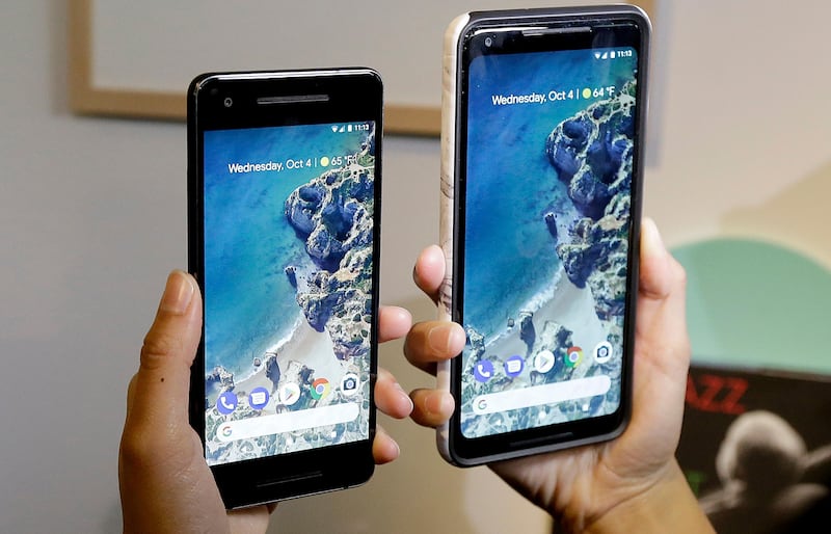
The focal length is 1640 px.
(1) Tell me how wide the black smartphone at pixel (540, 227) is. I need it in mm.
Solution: 69
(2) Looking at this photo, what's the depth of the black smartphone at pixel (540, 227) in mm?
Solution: 574
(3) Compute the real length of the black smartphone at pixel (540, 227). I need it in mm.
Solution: 156
